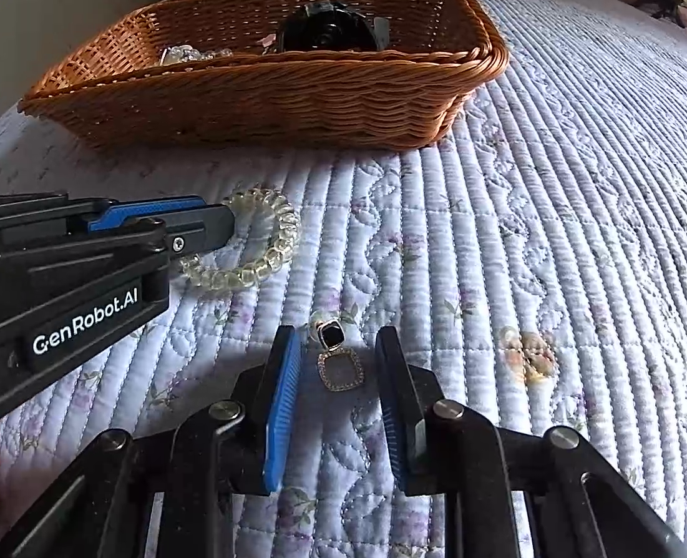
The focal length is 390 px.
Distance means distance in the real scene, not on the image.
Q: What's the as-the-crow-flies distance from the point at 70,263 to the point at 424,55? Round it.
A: Best guess: 14 cm.
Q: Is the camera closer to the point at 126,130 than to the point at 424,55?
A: no
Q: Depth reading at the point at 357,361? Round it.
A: The camera is 13 cm from the point at 357,361.
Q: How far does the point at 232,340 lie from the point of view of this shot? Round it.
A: The depth is 14 cm.
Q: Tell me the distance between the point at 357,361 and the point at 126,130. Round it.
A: About 18 cm.
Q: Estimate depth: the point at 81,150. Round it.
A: Maybe 22 cm.
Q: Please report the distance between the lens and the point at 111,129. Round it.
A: Its depth is about 19 cm.
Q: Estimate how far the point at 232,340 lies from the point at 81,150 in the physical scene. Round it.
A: Around 21 cm, point to point.
